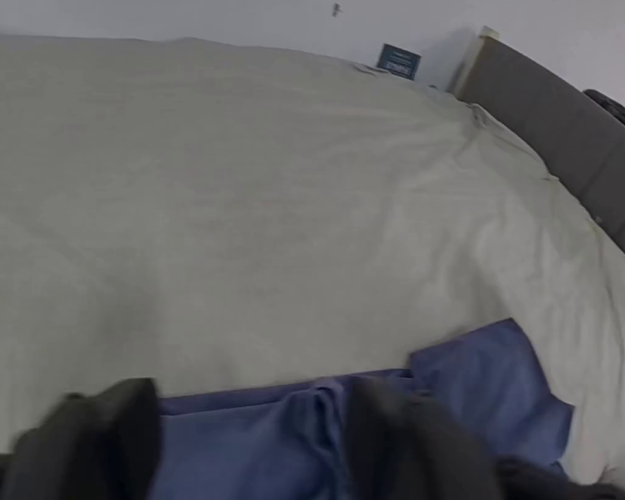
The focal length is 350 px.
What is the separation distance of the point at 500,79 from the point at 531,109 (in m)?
0.178

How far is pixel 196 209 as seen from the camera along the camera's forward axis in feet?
1.160

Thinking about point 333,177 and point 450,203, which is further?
point 450,203

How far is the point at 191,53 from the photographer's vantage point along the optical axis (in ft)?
2.326

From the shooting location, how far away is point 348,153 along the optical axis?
1.829 ft

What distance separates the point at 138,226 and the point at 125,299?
8.5 centimetres

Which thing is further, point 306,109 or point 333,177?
point 306,109

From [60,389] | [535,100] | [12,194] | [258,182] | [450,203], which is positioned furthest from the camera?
[535,100]

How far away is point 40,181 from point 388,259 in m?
0.411

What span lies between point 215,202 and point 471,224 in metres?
0.414

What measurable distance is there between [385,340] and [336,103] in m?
0.541

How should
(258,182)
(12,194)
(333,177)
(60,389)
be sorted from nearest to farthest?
(60,389) → (12,194) → (258,182) → (333,177)

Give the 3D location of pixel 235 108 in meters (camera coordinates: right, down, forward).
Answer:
(-0.125, -0.239, 0.543)

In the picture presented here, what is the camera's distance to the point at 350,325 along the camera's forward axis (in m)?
0.329

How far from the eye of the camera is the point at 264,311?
0.303 meters

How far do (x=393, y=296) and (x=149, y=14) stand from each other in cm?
94.4

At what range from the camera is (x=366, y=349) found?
0.317 m

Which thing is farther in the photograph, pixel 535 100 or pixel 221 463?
pixel 535 100

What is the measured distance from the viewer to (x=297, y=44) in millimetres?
970

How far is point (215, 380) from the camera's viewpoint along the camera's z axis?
0.244 metres

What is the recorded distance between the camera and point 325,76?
833 mm

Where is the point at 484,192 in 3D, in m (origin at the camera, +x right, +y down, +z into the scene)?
(0.357, -0.112, 0.659)

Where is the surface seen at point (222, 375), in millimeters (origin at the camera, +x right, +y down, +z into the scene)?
(-66, 97, 249)
